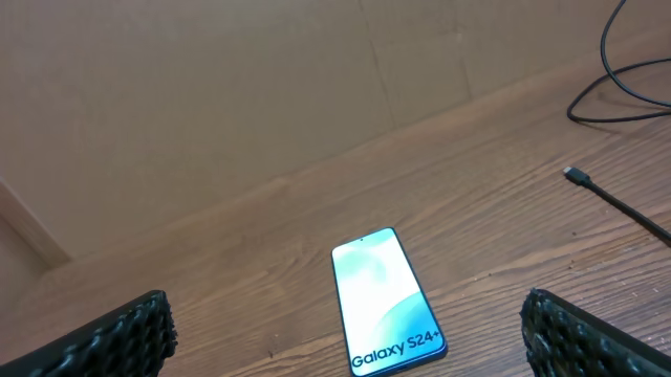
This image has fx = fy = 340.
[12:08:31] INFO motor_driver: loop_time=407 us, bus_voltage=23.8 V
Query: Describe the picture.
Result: A phone showing "Galaxy S24+" lies on a brown wood-grain surface between two black gripper fingers, with a black cable to the right and a plain brownish wall behind.
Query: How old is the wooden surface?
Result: I can't tell its age from the photo.
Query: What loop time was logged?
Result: The logged loop time was 407 us.
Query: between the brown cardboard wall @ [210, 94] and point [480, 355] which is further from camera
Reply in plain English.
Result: Of the brown cardboard wall @ [210, 94] and point [480, 355], the camera is farther from the brown cardboard wall @ [210, 94].
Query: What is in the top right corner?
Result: A black cable
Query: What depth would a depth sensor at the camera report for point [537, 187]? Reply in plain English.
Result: The scene depth at point [537, 187] is 0.360 meters.
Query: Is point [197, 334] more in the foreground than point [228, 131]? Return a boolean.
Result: true
